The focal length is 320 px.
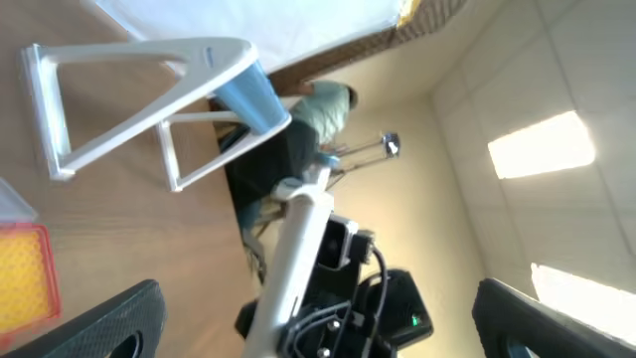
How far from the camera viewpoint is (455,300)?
3.91m

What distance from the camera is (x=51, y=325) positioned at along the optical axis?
0.34 metres

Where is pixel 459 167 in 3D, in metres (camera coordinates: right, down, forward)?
(1.781, -0.153, 3.865)

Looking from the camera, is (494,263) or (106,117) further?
(494,263)

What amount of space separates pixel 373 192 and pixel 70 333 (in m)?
4.10

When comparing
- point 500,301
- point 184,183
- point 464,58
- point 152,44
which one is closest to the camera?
point 500,301

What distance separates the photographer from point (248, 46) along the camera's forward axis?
0.39 metres

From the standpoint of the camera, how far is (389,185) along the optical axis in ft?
13.40

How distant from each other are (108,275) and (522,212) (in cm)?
337.7

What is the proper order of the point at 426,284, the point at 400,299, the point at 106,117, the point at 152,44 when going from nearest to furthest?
the point at 400,299
the point at 152,44
the point at 106,117
the point at 426,284

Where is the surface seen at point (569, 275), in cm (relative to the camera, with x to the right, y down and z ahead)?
(209.7, 77.6, 259.1)

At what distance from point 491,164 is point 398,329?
3.41 m

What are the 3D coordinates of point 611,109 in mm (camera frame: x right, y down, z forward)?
(1777, -417, 1893)

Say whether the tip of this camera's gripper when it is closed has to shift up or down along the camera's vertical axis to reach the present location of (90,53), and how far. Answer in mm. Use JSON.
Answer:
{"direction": "up", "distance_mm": 196}

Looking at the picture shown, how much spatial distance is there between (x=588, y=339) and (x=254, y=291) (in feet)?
3.37

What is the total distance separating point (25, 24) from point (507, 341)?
58.6 centimetres

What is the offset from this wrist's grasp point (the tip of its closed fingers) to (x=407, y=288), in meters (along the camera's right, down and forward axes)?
(0.097, 0.074, 0.227)

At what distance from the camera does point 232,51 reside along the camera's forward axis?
0.39 metres

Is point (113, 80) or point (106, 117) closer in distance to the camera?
point (106, 117)

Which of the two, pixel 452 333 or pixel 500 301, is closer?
pixel 500 301

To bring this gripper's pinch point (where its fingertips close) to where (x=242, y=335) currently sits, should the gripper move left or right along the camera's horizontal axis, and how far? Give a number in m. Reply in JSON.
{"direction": "left", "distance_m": 0.043}

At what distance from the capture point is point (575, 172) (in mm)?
2271

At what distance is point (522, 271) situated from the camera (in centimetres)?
322.5

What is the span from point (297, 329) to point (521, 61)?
9.682 feet

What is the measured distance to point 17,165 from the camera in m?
0.35

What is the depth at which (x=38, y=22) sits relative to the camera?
0.43m

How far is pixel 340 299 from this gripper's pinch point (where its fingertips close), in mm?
164
